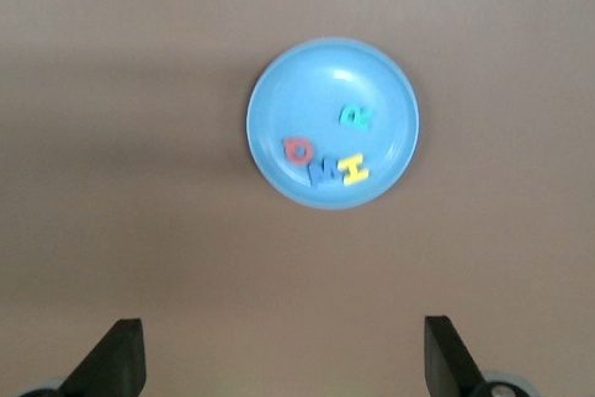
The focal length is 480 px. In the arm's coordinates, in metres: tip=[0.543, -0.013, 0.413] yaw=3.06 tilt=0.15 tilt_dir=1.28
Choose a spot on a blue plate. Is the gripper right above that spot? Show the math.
Blue plate: pixel (331, 122)
Spot straight below the gripper: (315, 108)
Offset right in the image ≈ 0.019 m
Offset up in the image ≈ -0.017 m
Image right, in the arm's axes = (cos(yaw), sin(yaw)) = (cos(3.06), sin(3.06)) = (-0.997, 0.082)
Image up, in the arm's axes = (-sin(yaw), cos(yaw)) = (-0.082, -0.997)
Move = offset right × image right + offset up × image up = 0.019 × (-0.997, 0.082) + (-0.017) × (-0.082, -0.997) = (-0.018, 0.019) m
New position = tip + move = (0.543, -0.013) + (-0.018, 0.019) = (0.525, 0.006) m
Length of the move = √((-0.018)² + 0.019²) = 0.026 m
Lined up (within 0.02 m)? 0.026 ≥ 0.02, so no
